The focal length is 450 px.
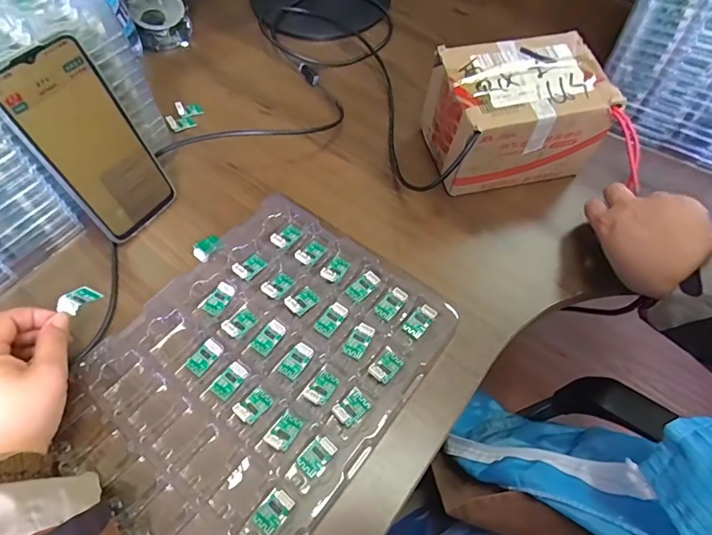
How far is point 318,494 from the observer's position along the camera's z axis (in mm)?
307

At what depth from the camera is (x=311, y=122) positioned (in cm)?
50.4

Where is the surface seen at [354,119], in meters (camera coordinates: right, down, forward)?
(-0.001, -0.166, 0.505)

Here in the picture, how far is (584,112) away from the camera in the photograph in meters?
0.387

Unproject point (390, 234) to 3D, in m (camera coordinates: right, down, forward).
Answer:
(0.033, -0.031, 0.431)

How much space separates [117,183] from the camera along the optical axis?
0.386m

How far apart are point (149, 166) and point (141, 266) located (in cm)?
9.2

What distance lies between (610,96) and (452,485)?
35.5 cm

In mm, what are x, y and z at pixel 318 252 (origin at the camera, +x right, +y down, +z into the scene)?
(-35, -13, 413)

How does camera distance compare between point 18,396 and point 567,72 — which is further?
point 567,72

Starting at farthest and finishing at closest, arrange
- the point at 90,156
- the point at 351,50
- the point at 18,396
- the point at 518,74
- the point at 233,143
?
the point at 351,50
the point at 233,143
the point at 518,74
the point at 90,156
the point at 18,396

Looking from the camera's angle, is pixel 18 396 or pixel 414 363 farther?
pixel 414 363

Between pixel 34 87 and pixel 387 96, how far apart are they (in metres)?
0.343

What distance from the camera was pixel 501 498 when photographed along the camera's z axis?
26.5 centimetres

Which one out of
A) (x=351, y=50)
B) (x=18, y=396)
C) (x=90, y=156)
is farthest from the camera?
(x=351, y=50)

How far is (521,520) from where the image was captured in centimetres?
24.2

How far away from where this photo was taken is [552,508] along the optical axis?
23.2 cm

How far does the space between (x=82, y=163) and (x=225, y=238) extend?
0.128 meters

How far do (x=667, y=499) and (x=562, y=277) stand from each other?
0.264 m

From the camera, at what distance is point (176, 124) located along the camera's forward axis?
0.495 m

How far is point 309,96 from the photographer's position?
1.704 ft

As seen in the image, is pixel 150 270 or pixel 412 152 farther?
pixel 412 152

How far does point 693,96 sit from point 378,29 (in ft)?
1.210
